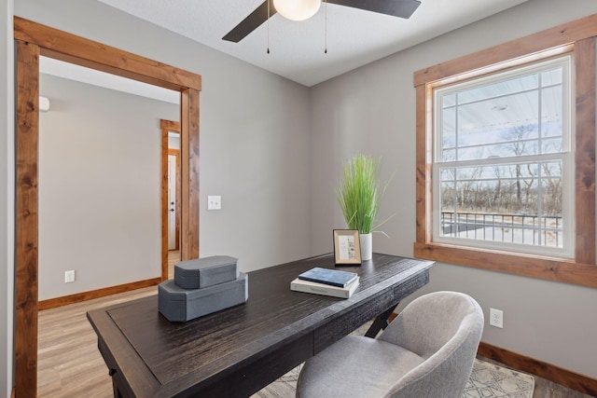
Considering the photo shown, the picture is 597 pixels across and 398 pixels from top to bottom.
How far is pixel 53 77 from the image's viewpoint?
326cm

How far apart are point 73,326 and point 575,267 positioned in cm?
402

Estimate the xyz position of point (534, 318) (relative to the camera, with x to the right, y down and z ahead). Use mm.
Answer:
(1590, 806, 1986)

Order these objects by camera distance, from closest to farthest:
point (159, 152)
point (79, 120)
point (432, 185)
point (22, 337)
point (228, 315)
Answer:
point (228, 315) → point (22, 337) → point (432, 185) → point (79, 120) → point (159, 152)

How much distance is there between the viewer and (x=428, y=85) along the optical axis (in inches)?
97.5

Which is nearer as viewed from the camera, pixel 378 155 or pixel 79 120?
pixel 378 155

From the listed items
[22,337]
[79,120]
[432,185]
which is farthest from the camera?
[79,120]

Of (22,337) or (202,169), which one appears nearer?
(22,337)

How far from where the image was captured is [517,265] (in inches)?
80.2

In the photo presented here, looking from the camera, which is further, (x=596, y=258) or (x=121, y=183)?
(x=121, y=183)

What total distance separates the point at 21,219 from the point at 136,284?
7.94 feet

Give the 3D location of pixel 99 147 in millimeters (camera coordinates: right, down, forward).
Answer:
(-2411, -621, 3562)

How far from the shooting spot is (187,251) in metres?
2.45

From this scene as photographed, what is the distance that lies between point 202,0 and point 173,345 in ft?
6.84

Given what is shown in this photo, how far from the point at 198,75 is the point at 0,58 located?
4.28 ft

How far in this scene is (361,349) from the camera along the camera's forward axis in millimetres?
1246

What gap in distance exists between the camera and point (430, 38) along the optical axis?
7.95ft

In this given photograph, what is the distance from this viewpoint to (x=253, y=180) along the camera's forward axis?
2939 mm

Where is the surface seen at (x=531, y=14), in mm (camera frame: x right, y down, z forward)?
(1559, -1237, 1972)

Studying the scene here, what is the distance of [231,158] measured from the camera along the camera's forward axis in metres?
2.75

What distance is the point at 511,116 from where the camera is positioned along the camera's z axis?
2.16m

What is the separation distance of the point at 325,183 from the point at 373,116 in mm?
893

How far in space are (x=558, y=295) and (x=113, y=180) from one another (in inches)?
175
